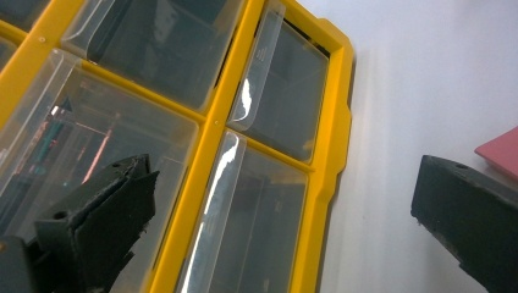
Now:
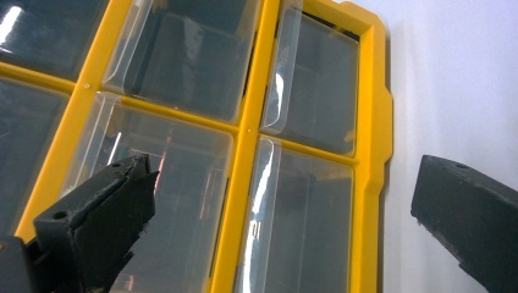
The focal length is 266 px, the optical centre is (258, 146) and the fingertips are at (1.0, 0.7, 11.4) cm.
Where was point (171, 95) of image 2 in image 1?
[136, 71]
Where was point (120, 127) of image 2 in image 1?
[71, 94]
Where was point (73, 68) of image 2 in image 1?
[27, 16]
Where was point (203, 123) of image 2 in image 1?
[169, 106]
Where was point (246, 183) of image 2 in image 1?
[205, 176]
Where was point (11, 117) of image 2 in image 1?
out of view
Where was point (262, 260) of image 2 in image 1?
[211, 256]
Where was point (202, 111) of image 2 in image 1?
[169, 94]
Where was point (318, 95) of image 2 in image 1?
[285, 101]
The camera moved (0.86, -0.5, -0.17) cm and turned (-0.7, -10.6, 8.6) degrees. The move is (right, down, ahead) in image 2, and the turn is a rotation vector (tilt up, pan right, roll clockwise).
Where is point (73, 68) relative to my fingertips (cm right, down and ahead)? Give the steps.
Match in image 1: (27, 16)
Lens distortion: small
Without the rotation = (27, 16) rotated by (0.7, 10.6, -8.6) degrees = (87, 57)
Parallax in x = 87 - 73 = 14 px
Pixels from centre = 87 - 258 = -171 px
Depth = (focal length × move right - pixels from centre × move ahead) / parallax = (266 × 0.86 - (-171) × (-0.17)) / 14 = (228.76 - 29.07) / 14 = 199.69 / 14 = 14.3 cm
Right of the camera ≈ -10.1 cm
Down from the camera ≈ -4.2 cm
Offset = (right, down, depth) - fingertips = (-10.1, -4.2, 14.3) - (1.0, 0.7, 11.4) = (-11.1, -4.9, 2.9) cm
Between the fingers? no
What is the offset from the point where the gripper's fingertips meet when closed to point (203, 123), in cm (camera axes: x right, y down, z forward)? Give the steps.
Match in image 1: (169, 106)
Lens distortion: small
Without the rotation = (169, 106) rotated by (0.7, 10.6, -8.6) degrees = (216, 114)
Parallax in x = 216 - 203 = 13 px
Pixels from centre = 216 - 258 = -42 px
Depth = (focal length × move right - pixels from centre × move ahead) / parallax = (266 × 0.86 - (-42) × (-0.17)) / 13 = (228.76 - 7.14) / 13 = 221.62 / 13 = 17.0 cm
Right of the camera = (x - centre x) × depth / focal length = (203 - 258) × 17.0 / 266 = -3.5 cm
Down from the camera = (y - centre y) × depth / focal length = (123 - 146) × 17.0 / 266 = -1.5 cm
Offset = (right, down, depth) - fingertips = (-3.5, -1.5, 17.0) - (1.0, 0.7, 11.4) = (-4.5, -2.2, 5.6) cm
Between the fingers? no
